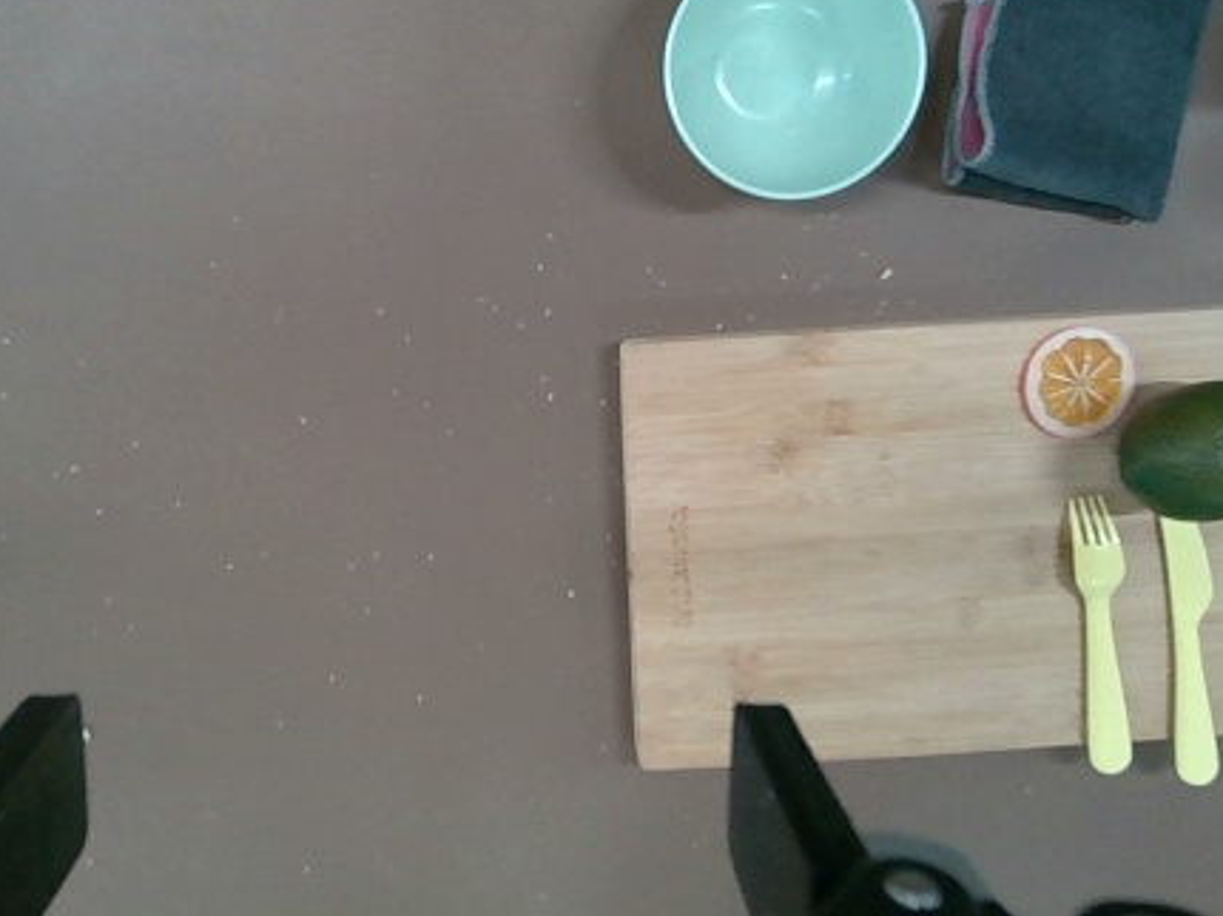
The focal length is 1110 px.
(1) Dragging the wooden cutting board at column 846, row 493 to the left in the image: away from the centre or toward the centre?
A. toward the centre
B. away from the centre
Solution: A
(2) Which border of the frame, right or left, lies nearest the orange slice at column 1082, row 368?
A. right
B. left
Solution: A
